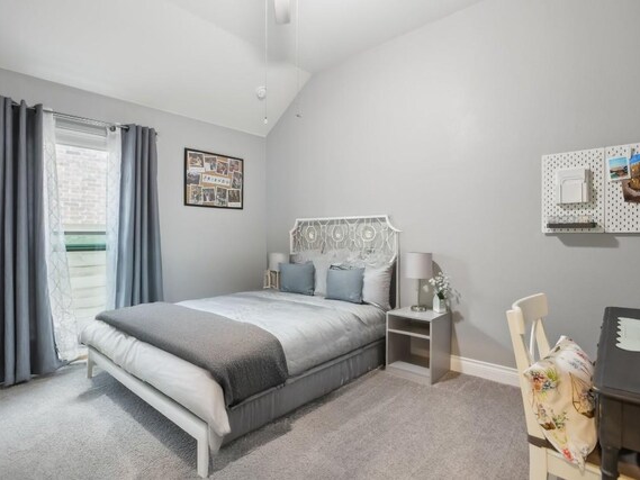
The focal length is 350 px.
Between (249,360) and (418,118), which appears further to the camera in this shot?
(418,118)

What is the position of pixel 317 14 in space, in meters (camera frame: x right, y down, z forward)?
(-0.02, -2.02, 3.15)

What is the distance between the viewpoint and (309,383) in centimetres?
246

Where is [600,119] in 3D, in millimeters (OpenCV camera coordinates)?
(1941, -835, 2444)

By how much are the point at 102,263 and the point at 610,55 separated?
458 cm

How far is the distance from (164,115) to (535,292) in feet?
13.1

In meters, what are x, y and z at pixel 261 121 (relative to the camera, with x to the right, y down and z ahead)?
(-0.77, -1.55, 4.66)

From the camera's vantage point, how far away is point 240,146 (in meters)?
4.61

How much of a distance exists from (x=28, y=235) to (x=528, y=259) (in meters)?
4.05

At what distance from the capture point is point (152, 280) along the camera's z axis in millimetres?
3686

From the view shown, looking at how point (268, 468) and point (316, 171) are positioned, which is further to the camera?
point (316, 171)

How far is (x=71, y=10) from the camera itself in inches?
109

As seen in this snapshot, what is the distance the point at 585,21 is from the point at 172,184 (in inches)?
154

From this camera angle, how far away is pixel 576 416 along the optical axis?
1105mm

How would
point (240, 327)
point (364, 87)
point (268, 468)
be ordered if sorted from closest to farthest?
1. point (268, 468)
2. point (240, 327)
3. point (364, 87)

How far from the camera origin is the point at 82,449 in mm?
2018

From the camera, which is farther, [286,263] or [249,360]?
[286,263]

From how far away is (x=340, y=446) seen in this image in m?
2.01

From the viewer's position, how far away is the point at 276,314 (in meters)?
2.83

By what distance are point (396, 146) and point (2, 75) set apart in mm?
3418

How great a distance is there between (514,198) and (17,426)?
3823 millimetres

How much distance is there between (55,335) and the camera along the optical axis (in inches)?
124

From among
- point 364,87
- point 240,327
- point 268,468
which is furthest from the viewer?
point 364,87
